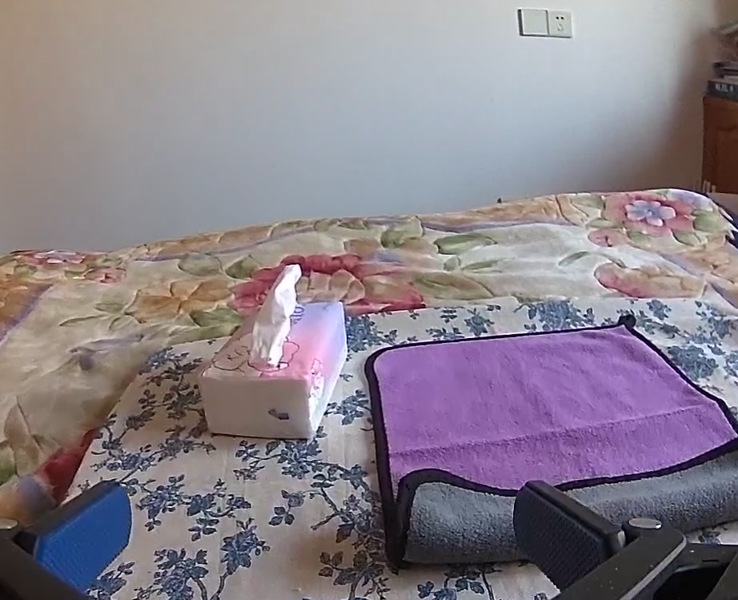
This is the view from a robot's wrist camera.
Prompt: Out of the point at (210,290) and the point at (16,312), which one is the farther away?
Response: the point at (210,290)

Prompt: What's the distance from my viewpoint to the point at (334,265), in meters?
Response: 0.895 metres

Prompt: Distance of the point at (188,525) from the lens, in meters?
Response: 0.355 metres

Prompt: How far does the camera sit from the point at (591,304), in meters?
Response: 0.652 metres

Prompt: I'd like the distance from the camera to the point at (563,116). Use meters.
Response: 1.727 metres

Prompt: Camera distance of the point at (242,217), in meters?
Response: 1.791 metres

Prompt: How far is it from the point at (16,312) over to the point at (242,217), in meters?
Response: 1.099 metres

